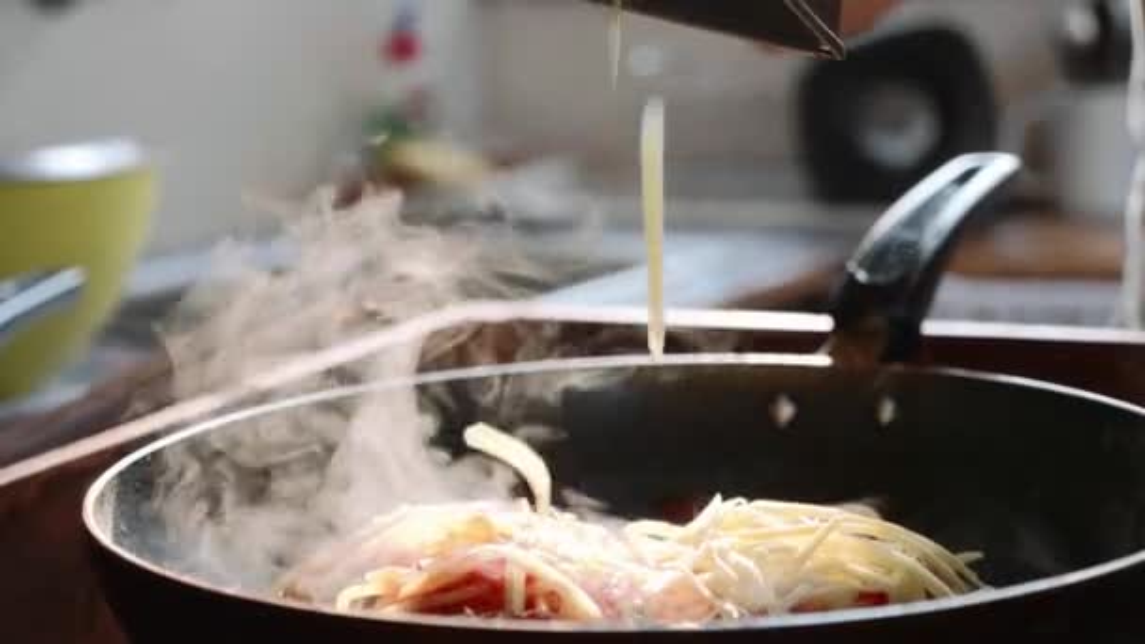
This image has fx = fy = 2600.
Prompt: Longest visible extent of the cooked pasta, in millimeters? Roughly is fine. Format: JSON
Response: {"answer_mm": 164}

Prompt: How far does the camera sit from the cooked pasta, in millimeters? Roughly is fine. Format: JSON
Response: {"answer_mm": 651}

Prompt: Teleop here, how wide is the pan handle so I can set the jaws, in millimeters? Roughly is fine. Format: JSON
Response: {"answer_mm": 24}

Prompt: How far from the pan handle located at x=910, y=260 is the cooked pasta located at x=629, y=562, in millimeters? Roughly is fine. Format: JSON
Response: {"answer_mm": 149}

